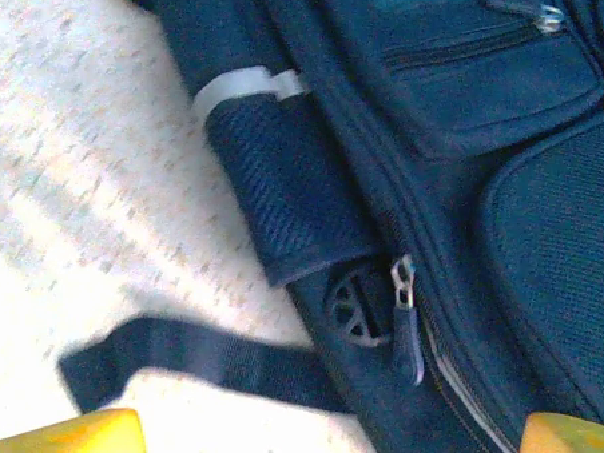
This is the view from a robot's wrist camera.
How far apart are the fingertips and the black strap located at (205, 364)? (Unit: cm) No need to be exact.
Around 14 centimetres.
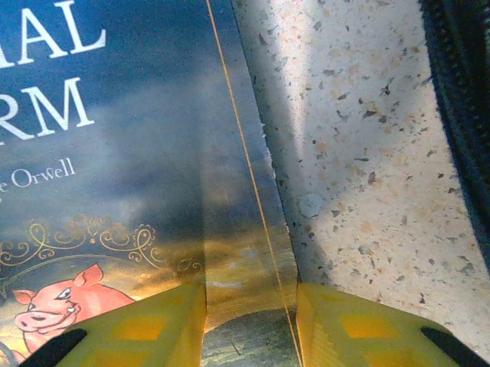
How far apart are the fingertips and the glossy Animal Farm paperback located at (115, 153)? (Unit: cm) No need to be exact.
Around 6 centimetres.
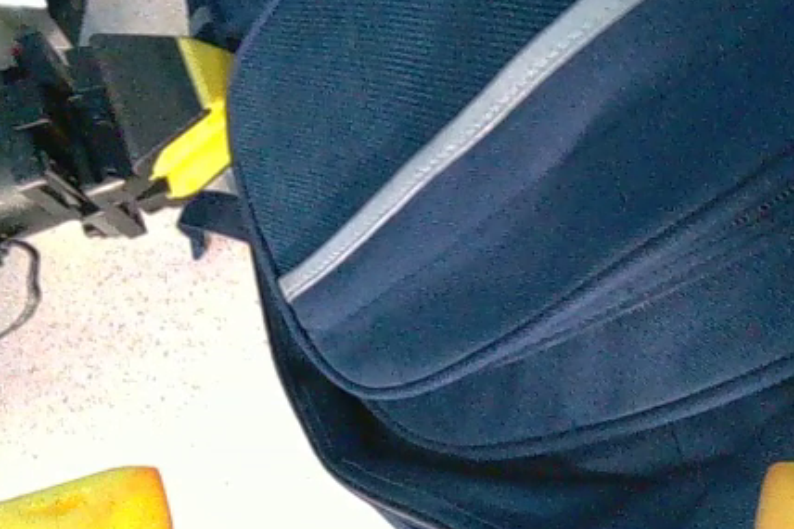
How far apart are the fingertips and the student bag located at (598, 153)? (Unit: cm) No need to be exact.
Around 10 centimetres.
